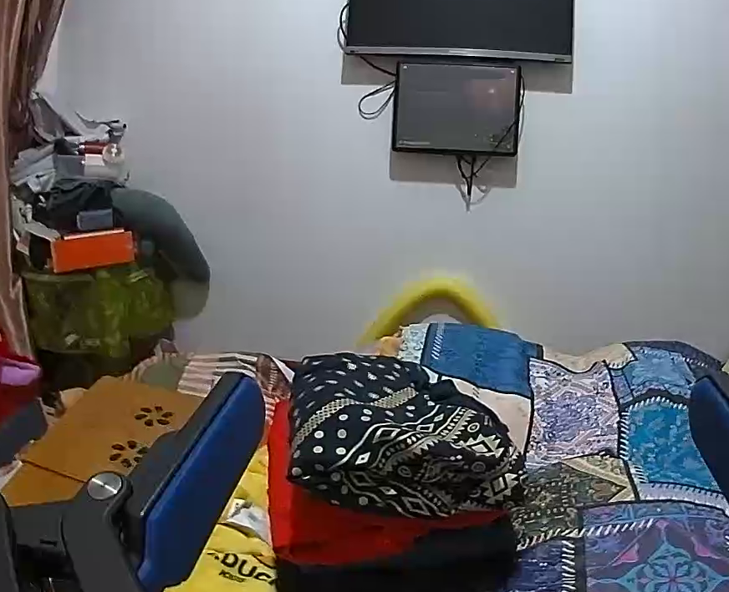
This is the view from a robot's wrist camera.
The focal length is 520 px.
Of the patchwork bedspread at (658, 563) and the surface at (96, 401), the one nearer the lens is the patchwork bedspread at (658, 563).
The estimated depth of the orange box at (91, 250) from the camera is 1.4 metres.
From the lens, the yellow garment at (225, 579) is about 0.5 metres away.
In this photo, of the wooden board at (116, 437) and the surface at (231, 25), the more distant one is the surface at (231, 25).
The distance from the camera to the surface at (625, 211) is 1.5 metres.
